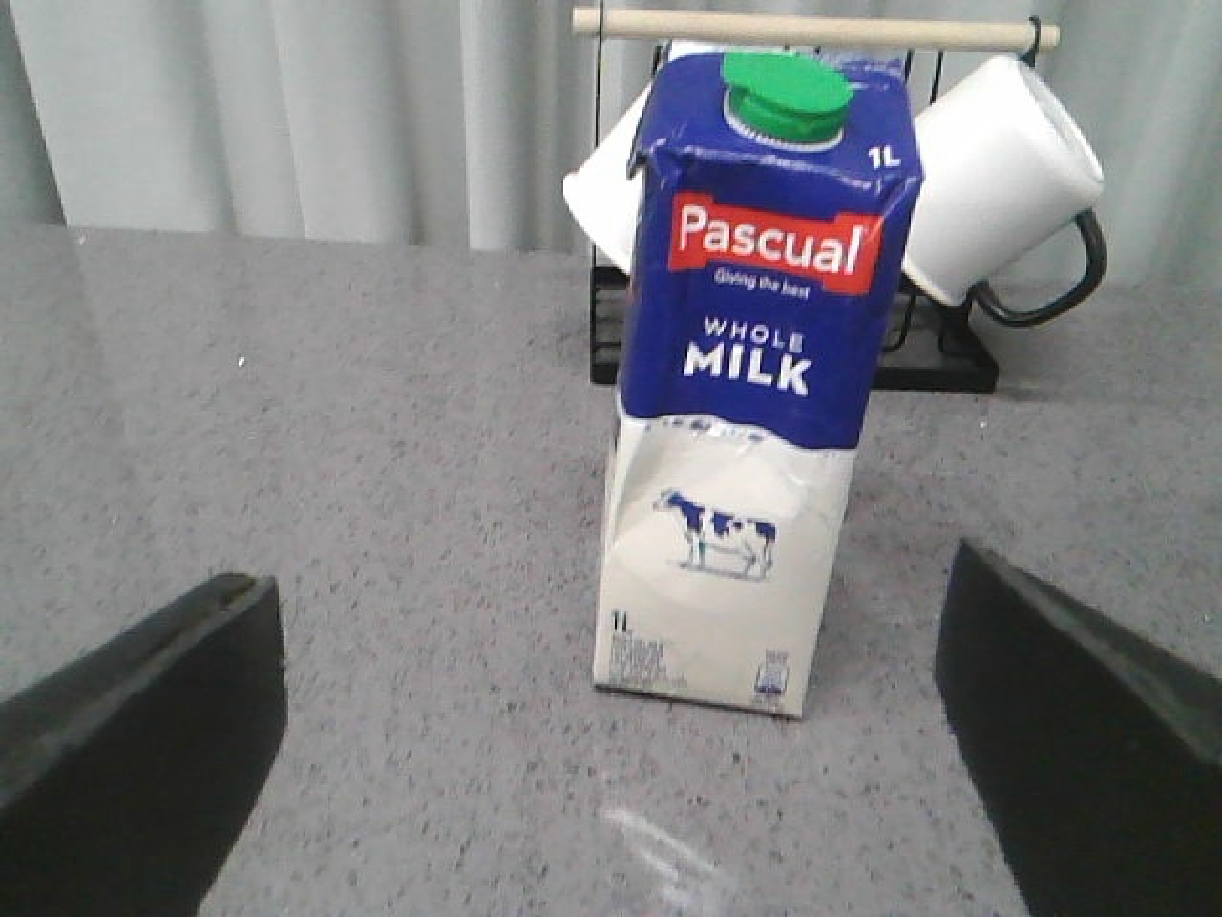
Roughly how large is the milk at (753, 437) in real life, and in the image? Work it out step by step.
Actual span ≈ 20.5 cm
Opposite edges: (731, 703), (785, 63)
Span in the image = √((785 - 731)² + (703 - 63)²) = 642 px
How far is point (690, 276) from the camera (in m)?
0.254
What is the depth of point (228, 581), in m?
0.094
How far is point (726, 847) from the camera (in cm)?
28.4
